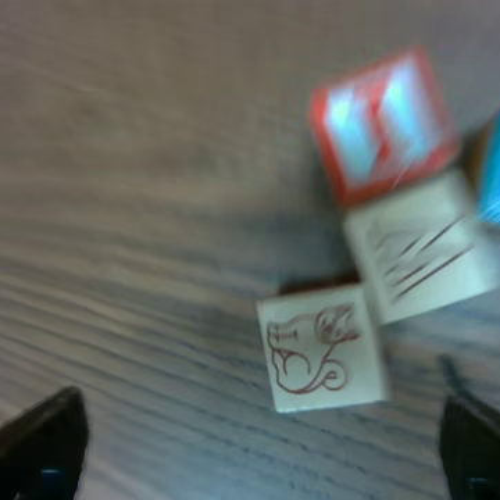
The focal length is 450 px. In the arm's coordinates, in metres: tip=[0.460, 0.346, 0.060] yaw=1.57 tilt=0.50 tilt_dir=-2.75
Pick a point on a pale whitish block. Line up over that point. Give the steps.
Pale whitish block: at (315, 324)
Going straight down, the gripper lands at: (282, 380)
Error right in the picture: about 0.009 m
Error up in the picture: about 0.015 m
Picture right, in the arm's axes = (cos(yaw), sin(yaw)) = (cos(1.57), sin(1.57)) = (0.001, 1.000)
Picture up, in the arm's axes = (-sin(yaw), cos(yaw)) = (-1.000, 0.001)
Move = error right * picture right + error up * picture up = 0.009 * (0.001, 1.000) + 0.015 * (-1.000, 0.001) = (-0.015, 0.009) m
Target = tip + move = (0.460, 0.346) + (-0.015, 0.009) = (0.445, 0.355) m
Distance to move = sqrt((-0.015)^2 + 0.009^2) = 0.017 m
Lined up to begin with (within 0.02 m)? 0.017 < 0.02, so yes
